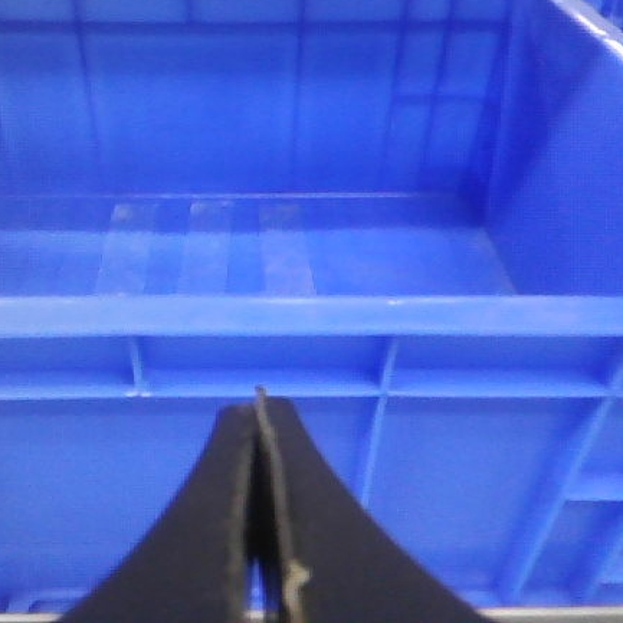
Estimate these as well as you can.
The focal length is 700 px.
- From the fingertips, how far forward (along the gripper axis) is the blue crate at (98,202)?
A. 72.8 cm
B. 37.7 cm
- B
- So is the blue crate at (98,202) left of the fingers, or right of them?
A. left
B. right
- A
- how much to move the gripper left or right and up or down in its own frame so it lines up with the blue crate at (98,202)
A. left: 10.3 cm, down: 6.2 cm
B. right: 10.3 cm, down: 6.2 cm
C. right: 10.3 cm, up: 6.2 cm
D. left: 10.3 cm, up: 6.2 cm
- A
